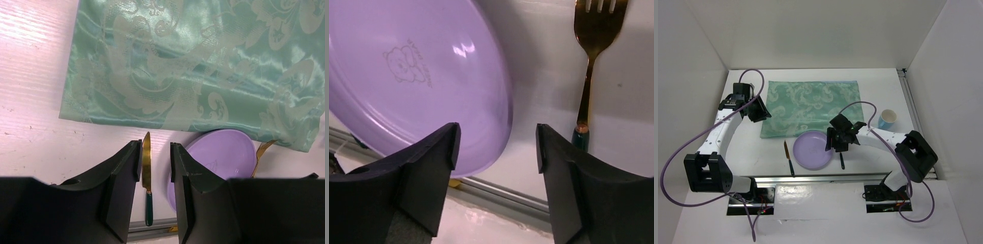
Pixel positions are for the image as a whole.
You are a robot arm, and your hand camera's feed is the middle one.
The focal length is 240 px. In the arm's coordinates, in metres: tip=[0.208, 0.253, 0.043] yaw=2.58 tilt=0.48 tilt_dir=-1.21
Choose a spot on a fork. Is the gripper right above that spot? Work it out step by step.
Fork: at (591, 46)
Where the gripper would land: (511, 108)
Offset right in the picture ≈ 0.044 m
Offset up in the picture ≈ 0.052 m
Picture right, in the arm's axes = (cos(yaw), sin(yaw)) = (cos(2.58), sin(2.58)) = (-0.846, 0.533)
Picture up, in the arm's axes = (-sin(yaw), cos(yaw)) = (-0.533, -0.846)
Move = offset right × picture right + offset up × picture up = 0.044 × (-0.846, 0.533) + 0.052 × (-0.533, -0.846) = (-0.065, -0.021) m
New position = tip + move = (0.208, 0.253) + (-0.065, -0.021) = (0.143, 0.232) m
Length of the move = √((-0.065)² + (-0.021)²) = 0.068 m
Lined up (within 0.02 m)? 0.068 ≥ 0.02, so no
